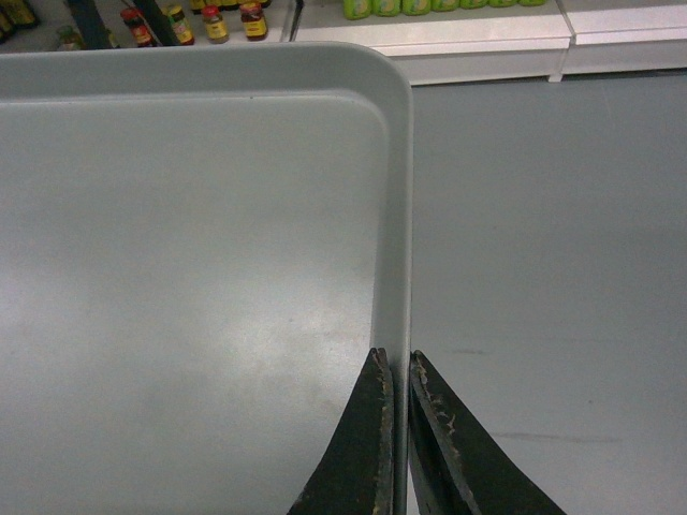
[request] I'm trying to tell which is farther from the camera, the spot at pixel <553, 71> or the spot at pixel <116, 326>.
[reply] the spot at pixel <553, 71>
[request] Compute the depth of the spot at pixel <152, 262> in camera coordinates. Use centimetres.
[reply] 12.5 centimetres
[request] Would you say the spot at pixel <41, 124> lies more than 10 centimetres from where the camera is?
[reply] yes
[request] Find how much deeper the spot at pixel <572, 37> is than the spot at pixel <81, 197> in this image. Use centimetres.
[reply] 116.3 centimetres
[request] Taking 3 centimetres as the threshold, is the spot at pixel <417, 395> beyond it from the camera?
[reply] yes
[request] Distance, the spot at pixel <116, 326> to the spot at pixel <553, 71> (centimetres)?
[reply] 161.8 centimetres
